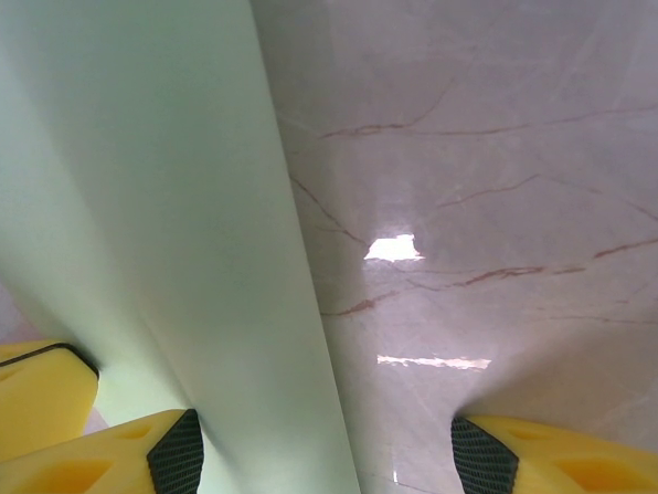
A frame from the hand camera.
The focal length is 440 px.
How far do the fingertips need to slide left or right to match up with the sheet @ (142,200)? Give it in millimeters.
Probably 34 mm to the left.

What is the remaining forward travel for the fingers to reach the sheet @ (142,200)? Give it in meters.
Something like 0.006 m.

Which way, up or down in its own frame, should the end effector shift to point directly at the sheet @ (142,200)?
The gripper should go up.

